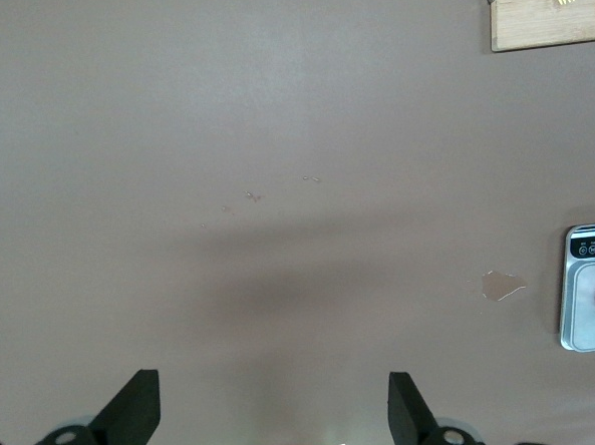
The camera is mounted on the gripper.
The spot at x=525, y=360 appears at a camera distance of 62 centimeters.
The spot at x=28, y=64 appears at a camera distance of 51 centimeters.
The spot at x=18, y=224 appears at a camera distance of 55 centimeters.
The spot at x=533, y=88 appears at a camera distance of 53 centimeters.
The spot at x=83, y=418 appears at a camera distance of 62 centimeters.
